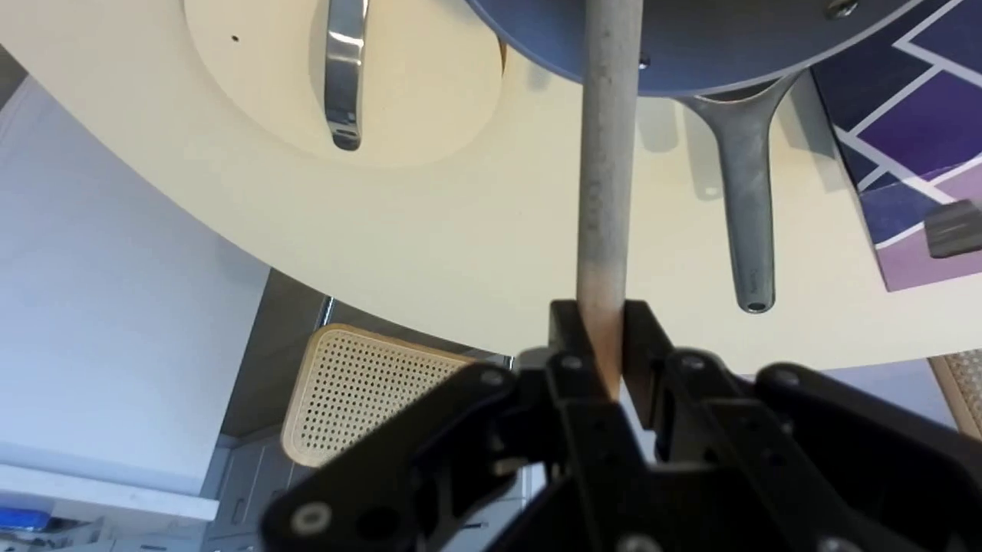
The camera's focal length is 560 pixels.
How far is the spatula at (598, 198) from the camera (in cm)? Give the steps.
Real size: about 1.3 cm
Edges: (579, 197), (630, 200)
Size in pixels = sqrt((630 - 579)^2 + (200 - 197)^2) = 51 px
Distance from the camera = focal length * real size / size in pixels = 560 * 1.3 / 51 = 14.3 cm
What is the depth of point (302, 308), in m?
2.344
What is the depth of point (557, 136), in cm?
44.1
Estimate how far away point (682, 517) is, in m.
0.084
